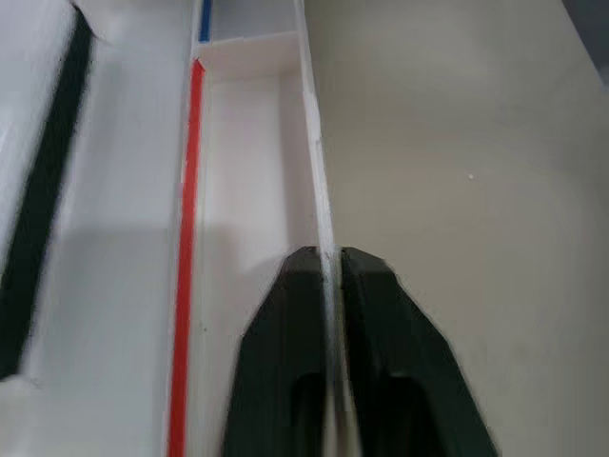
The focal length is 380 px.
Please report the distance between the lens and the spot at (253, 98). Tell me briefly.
About 131 millimetres.
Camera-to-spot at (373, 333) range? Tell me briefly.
Estimated at 65 millimetres.
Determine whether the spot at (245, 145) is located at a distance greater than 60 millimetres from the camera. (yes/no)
yes
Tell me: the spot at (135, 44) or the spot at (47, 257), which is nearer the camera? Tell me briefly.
Looks like the spot at (47, 257).
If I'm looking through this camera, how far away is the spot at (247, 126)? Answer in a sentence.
I'd estimate 127 millimetres.
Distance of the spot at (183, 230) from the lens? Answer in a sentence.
The depth is 111 millimetres.
